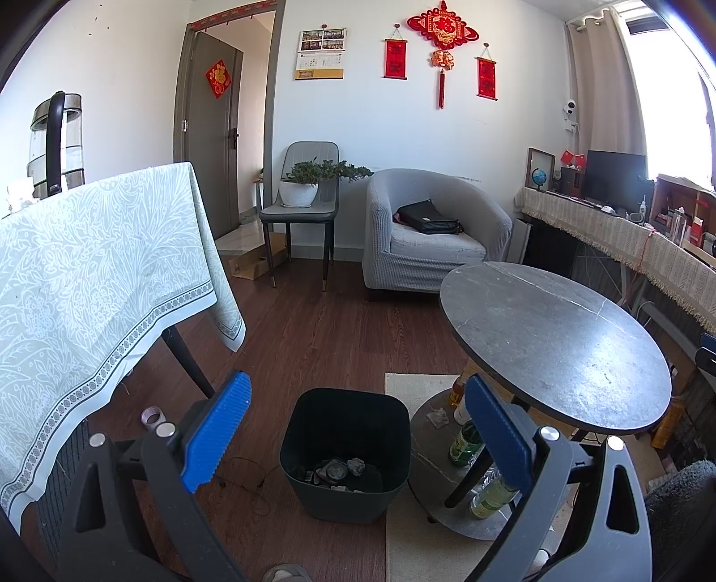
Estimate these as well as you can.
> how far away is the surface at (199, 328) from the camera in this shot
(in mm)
The depth is 1139 mm.
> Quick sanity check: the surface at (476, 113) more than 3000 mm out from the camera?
No
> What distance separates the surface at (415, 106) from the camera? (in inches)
Close to 55.7 in.
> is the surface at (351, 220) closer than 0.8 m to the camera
No
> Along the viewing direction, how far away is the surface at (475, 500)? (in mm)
I'd say 403 mm.
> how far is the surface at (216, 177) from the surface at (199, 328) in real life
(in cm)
I get 174.0 cm.
